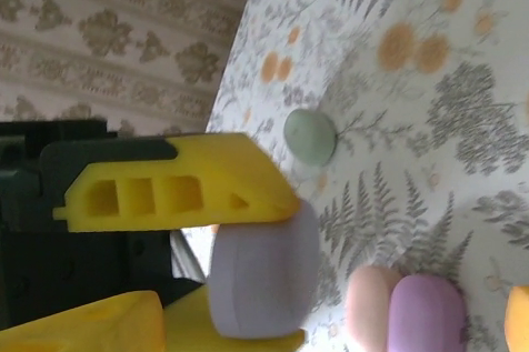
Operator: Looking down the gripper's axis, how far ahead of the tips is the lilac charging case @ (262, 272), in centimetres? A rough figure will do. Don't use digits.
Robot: Two centimetres.
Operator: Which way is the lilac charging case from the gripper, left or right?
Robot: Left.
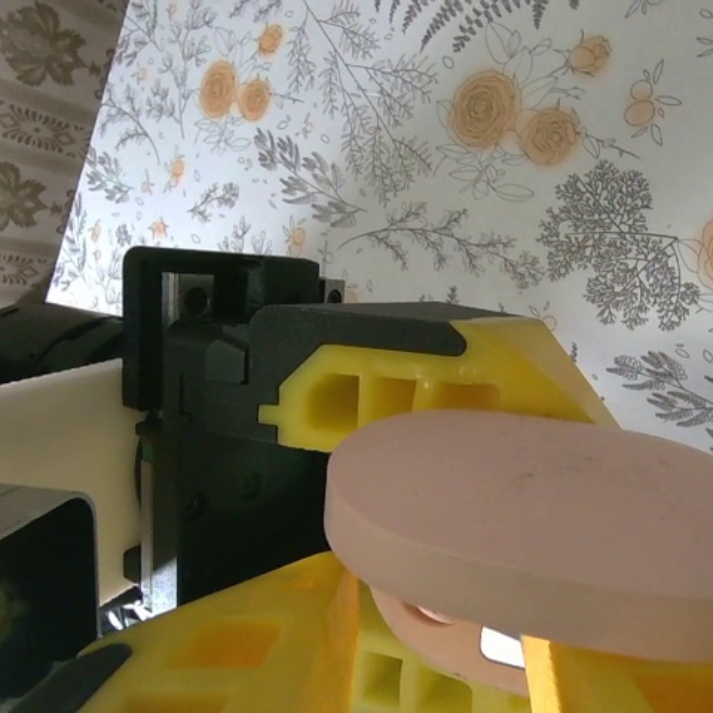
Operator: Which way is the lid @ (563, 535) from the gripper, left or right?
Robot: Right.
